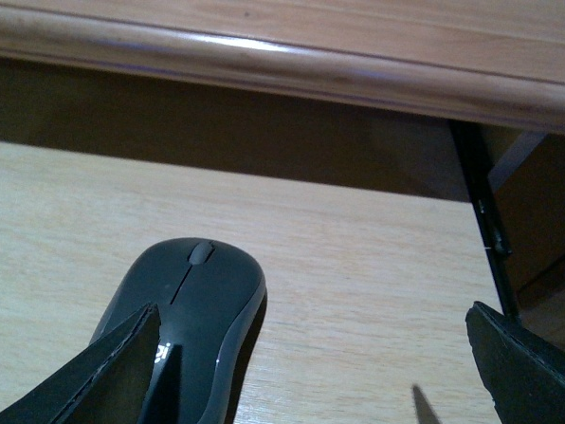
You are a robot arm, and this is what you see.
Prompt: if the hand moves 9 mm straight ahead, does it still fall short of the mouse at (189, 332)
(yes/no)
Response: yes

Prompt: How far to the left or right of where the gripper is pointing is the mouse at (189, 332) (mm)? Number only. Count left as positive.
Response: 39

Prompt: I'm the arm. In my wrist camera, how far is the mouse at (189, 332) above or below where I'm pointing (mm)? Number only. Positive means down.
Response: 25

